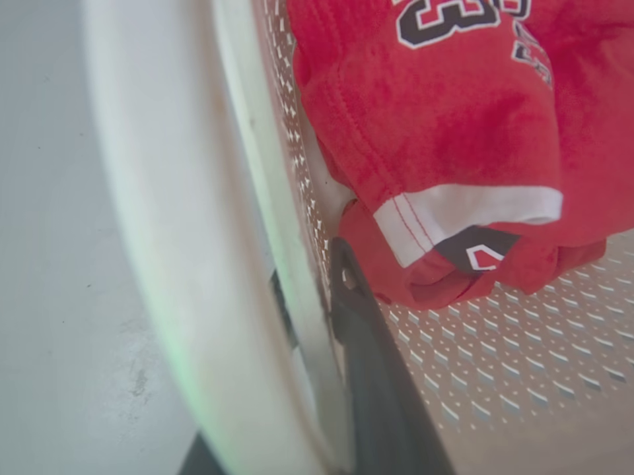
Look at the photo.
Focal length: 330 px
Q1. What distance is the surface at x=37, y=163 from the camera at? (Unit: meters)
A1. Approx. 0.198 m.

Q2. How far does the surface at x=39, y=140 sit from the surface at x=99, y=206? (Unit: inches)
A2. Approx. 2.0 in.

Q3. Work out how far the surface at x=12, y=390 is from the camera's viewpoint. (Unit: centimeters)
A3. Approx. 21.3 cm.

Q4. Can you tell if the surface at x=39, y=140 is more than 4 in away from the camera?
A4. Yes.

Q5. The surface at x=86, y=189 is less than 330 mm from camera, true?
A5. Yes.

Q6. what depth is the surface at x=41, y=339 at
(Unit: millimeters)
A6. Approx. 211 mm.

